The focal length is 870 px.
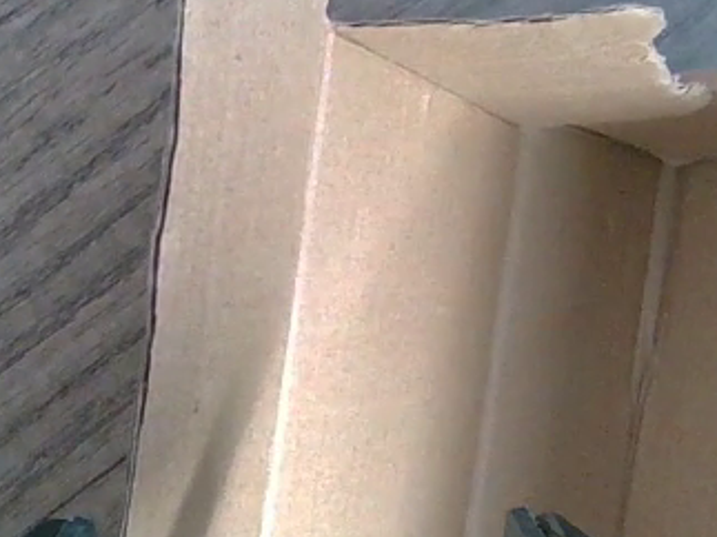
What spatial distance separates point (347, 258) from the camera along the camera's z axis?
0.655ft

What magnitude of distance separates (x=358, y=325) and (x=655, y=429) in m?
0.090

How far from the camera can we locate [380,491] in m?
0.209

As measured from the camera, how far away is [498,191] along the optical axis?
0.716 ft

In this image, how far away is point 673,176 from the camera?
238 millimetres

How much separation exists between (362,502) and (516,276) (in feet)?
0.222

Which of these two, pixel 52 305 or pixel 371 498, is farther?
pixel 371 498

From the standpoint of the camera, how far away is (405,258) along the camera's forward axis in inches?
8.15

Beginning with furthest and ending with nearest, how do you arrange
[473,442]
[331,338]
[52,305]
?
1. [473,442]
2. [331,338]
3. [52,305]

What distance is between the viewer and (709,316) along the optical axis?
0.737ft

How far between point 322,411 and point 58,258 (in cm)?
6.8

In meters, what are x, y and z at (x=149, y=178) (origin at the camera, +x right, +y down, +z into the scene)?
(-0.045, -0.019, 0.185)

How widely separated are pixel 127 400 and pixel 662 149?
149 mm

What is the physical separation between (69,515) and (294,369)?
57mm

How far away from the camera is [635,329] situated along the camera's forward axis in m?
0.240

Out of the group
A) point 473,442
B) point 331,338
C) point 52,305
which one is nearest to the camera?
point 52,305

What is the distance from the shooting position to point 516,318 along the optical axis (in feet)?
0.736

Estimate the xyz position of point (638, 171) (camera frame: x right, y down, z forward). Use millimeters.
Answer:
(74, -26, 237)

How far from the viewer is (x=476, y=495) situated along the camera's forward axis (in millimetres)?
223

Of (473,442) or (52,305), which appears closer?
(52,305)

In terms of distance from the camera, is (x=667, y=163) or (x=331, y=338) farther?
(x=667, y=163)

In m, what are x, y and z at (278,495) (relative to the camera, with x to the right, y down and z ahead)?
(-0.018, 0.051, 0.197)

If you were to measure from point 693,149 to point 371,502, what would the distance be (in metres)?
0.119
